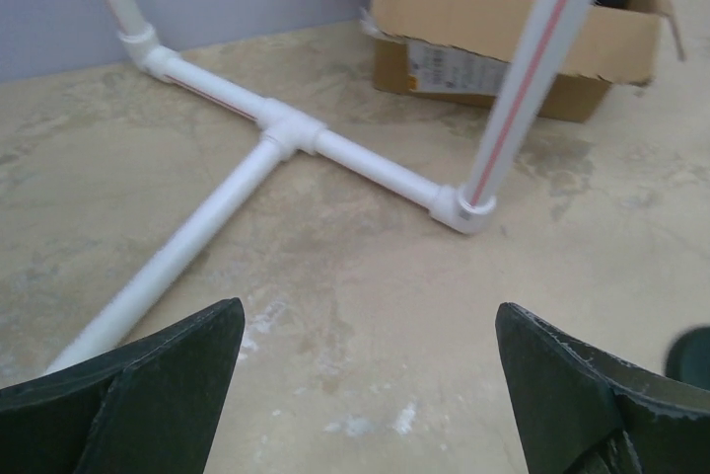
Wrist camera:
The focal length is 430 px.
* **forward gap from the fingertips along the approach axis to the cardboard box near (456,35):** 266 millimetres
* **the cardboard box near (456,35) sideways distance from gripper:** 60 millimetres to the right
